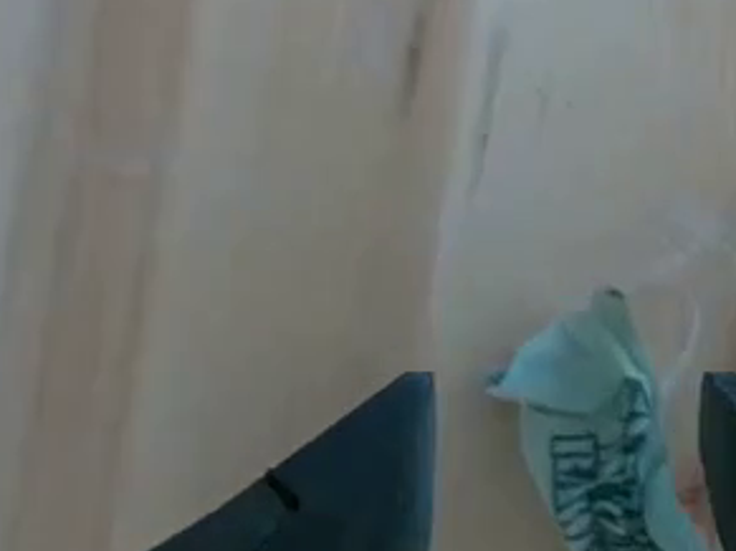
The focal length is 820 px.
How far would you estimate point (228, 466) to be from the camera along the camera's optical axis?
0.13 meters

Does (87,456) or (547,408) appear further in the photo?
(87,456)

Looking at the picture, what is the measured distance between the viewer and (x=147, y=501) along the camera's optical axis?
0.432 ft

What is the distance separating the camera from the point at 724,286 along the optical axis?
0.11m

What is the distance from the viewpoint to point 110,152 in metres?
0.14

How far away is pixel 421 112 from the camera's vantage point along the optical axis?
12.6cm

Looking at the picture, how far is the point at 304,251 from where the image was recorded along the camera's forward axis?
12.9 cm

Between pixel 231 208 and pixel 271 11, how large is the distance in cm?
3.2

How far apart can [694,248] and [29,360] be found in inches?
4.10

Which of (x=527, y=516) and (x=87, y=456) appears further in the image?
(x=87, y=456)

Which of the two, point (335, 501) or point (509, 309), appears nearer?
point (335, 501)

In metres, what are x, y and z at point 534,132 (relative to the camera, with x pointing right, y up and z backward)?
(0.025, 0.021, -0.120)

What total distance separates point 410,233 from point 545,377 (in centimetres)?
3.0

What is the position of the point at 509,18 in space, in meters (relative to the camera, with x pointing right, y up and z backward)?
(0.022, 0.039, -0.123)

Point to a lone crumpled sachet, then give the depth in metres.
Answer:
(603, 494), 0.106 metres

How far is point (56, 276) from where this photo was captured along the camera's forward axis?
5.52 inches

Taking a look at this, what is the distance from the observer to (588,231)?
0.383 ft
